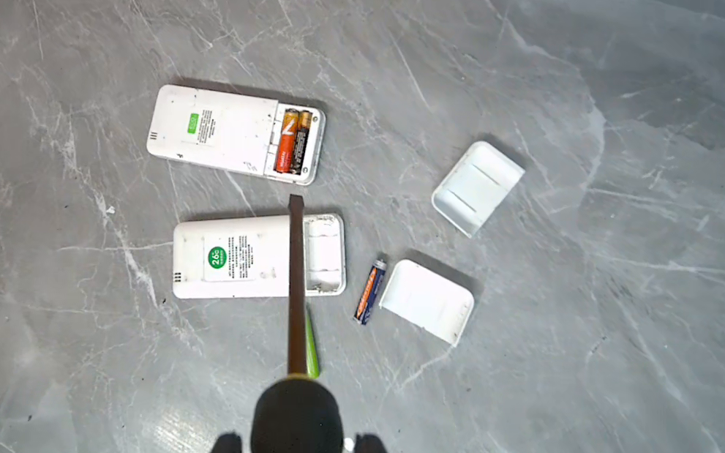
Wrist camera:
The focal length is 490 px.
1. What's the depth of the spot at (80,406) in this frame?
Approximately 375 millimeters
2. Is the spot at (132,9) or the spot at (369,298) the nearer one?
The spot at (369,298)
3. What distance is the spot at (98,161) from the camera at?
Approximately 391 millimeters
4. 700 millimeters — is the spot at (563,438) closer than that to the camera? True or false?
True
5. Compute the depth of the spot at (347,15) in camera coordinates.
Approximately 375 millimeters
